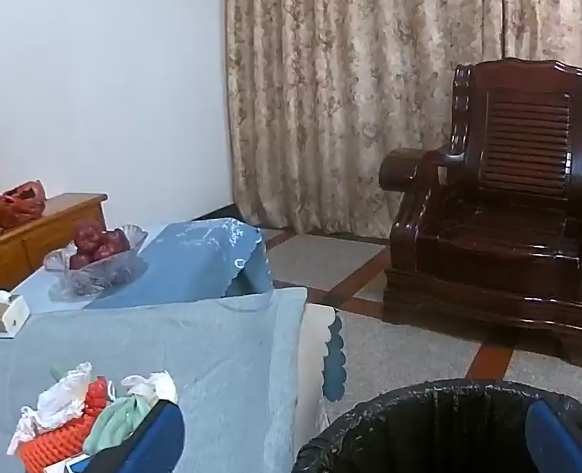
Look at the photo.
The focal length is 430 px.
<question>Tell me the distance from the viewpoint to the surface at x=276, y=255. Answer in m.</question>
<answer>Approximately 2.38 m</answer>
<question>Tell me the distance from the viewpoint to the surface at x=104, y=60. Answer in m.</question>
<answer>Approximately 1.99 m</answer>
<question>Tell me the distance from the viewpoint to the surface at x=80, y=442. Answer in m.</question>
<answer>Approximately 0.37 m</answer>
<question>Tell me the distance from the viewpoint to the surface at x=86, y=445. Answer in m.</question>
<answer>Approximately 0.34 m</answer>
